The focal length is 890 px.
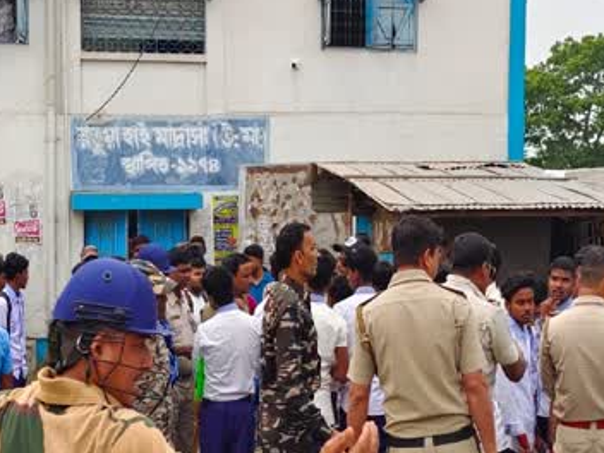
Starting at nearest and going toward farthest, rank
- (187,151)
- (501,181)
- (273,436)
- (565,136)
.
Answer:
(273,436)
(501,181)
(187,151)
(565,136)

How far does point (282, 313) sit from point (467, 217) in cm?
555

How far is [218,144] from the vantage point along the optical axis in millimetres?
12386

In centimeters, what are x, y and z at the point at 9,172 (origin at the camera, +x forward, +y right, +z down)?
(1189, -402, -74)

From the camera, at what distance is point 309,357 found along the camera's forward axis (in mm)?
4915

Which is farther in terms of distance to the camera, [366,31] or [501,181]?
[366,31]

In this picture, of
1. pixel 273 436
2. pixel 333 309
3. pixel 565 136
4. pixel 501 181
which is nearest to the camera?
pixel 273 436

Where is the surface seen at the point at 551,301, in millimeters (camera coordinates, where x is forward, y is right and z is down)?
(5988, 1620, 477)

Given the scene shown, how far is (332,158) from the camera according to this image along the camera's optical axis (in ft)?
41.8

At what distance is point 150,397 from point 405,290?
6.53 feet

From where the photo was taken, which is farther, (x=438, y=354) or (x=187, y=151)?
(x=187, y=151)

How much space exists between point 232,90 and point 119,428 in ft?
34.8

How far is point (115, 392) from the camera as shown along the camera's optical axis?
2209 millimetres

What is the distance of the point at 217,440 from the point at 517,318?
6.54 feet

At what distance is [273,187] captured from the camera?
12.2 m

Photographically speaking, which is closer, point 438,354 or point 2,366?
point 438,354

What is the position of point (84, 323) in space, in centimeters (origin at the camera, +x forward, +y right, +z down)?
(216, -53, 24)

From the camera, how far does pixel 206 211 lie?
1237cm

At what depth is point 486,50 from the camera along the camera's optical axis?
43.1ft

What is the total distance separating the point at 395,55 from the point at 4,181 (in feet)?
19.1

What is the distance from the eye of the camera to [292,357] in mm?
4864

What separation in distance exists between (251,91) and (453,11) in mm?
3236

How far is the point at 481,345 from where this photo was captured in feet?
13.5
